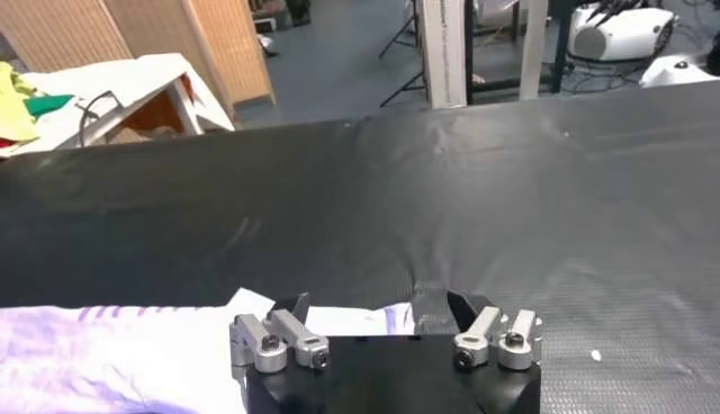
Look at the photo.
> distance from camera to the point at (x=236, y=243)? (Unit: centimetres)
Approximately 39.4 centimetres.
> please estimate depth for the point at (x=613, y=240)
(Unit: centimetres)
Approximately 30.9 centimetres.
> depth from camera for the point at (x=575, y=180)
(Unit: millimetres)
Approximately 373 millimetres.
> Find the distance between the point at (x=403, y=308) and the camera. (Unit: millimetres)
Approximately 295 millimetres.
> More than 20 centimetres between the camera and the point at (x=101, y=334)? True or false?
True.
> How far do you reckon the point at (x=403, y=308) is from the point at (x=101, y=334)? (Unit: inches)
Approximately 9.6 inches.
